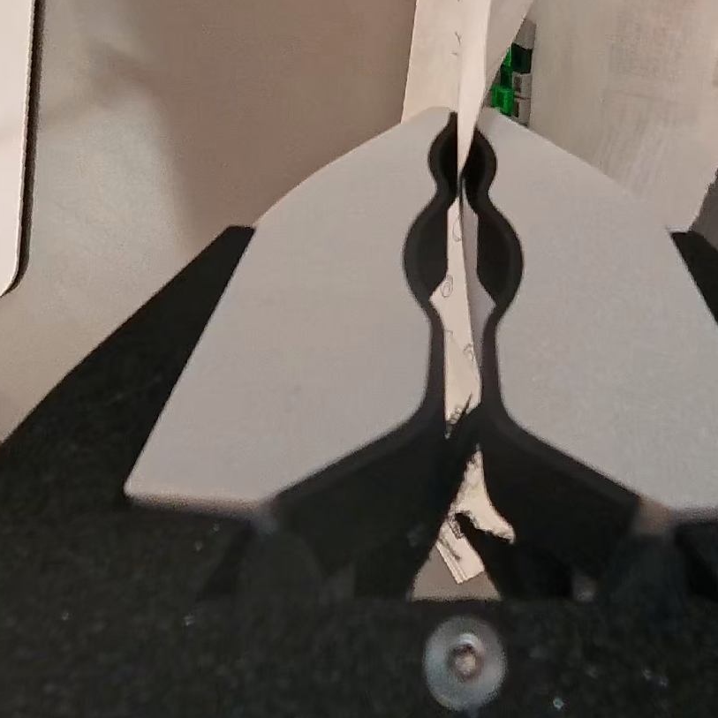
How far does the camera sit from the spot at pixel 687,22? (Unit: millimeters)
112
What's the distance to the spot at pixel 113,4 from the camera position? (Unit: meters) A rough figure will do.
0.26
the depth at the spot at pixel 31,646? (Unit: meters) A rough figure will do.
0.07
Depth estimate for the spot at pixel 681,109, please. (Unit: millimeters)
119
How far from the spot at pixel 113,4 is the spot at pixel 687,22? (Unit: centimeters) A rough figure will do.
23
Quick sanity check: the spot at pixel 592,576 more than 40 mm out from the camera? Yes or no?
yes
